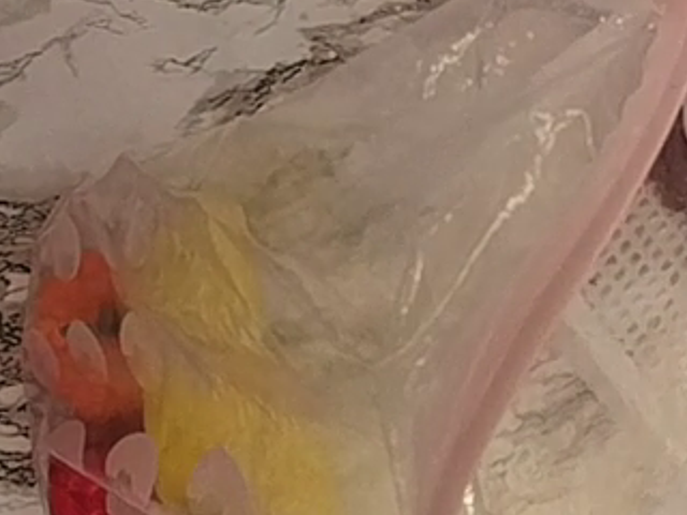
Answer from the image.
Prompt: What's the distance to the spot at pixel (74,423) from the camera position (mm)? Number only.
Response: 277

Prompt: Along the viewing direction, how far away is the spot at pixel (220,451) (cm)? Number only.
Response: 25.9

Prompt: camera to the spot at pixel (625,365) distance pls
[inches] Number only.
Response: 15.7

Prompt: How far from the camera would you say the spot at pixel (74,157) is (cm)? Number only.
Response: 34.8

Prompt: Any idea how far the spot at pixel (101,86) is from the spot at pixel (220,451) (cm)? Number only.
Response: 20.4

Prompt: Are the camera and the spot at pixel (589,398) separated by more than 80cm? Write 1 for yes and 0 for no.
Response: 0

